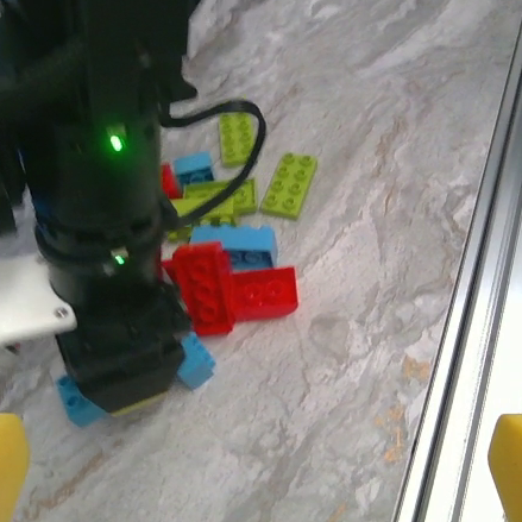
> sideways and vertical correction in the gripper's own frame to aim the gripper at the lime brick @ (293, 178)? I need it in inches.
The alignment correction needed for the lime brick @ (293, 178) in gripper coordinates is 1.3 inches to the right and 1.3 inches down.
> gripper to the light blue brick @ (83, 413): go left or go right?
From what I can see, left.
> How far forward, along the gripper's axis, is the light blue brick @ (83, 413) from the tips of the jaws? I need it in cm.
About 16.3 centimeters, forward only.
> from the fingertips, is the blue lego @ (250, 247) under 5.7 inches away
no
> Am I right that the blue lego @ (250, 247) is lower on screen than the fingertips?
No.
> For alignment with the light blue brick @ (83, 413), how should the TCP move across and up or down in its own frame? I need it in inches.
It's 4.4 inches to the left and 5.8 inches down in the gripper's frame.
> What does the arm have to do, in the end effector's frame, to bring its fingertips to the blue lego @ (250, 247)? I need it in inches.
The hand-frame displacement from the fingertips to the blue lego @ (250, 247) is 0.1 inches to the left, 2.6 inches down and 9.8 inches forward.
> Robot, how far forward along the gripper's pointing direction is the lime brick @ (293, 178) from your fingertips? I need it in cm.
32.7 centimeters along the approach axis.
